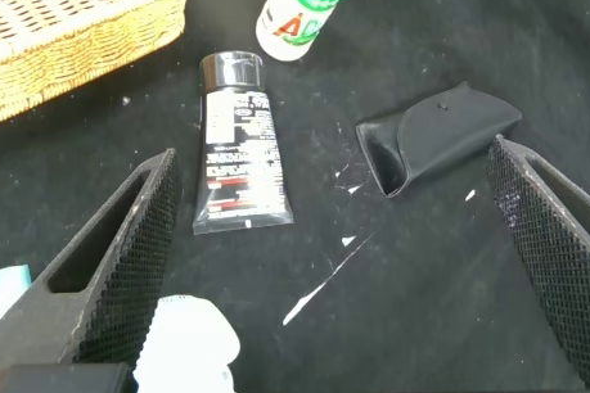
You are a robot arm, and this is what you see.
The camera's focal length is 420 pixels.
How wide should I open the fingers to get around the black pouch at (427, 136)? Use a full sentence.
The span of the black pouch at (427, 136) from edge to edge is 3 inches.
